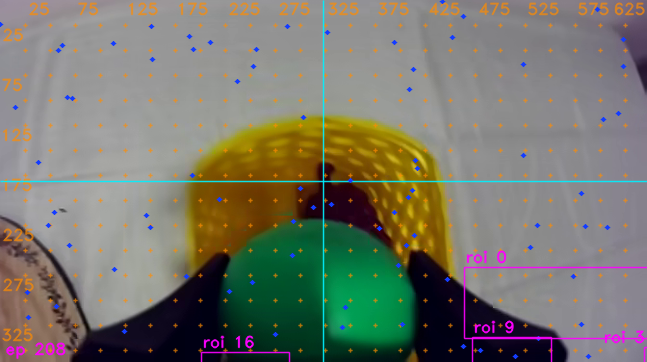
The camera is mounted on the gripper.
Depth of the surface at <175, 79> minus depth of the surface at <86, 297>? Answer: Close to 63 mm.
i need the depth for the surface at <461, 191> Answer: 381 mm or so.
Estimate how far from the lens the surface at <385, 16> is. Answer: It's roughly 416 mm from the lens.
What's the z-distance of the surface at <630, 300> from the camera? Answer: The camera is 400 mm from the surface at <630, 300>.
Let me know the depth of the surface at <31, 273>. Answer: Maybe 274 mm.
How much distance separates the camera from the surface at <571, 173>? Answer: The surface at <571, 173> sits about 418 mm away.
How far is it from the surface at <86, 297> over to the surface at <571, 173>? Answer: Close to 575 mm.
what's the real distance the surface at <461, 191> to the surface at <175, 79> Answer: 322 mm or so.
